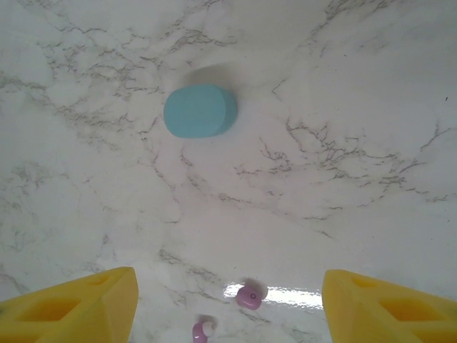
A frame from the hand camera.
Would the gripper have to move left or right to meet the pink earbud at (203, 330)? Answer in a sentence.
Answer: Relative to the gripper, the pink earbud at (203, 330) is on the left.
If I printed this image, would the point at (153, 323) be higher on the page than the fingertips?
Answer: No.
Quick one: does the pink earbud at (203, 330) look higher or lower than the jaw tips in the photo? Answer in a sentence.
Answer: The pink earbud at (203, 330) is lower in the photo.
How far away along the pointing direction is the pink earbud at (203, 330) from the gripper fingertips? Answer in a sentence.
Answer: The gripper's remaining advance to be level with the pink earbud at (203, 330) is 102 mm.
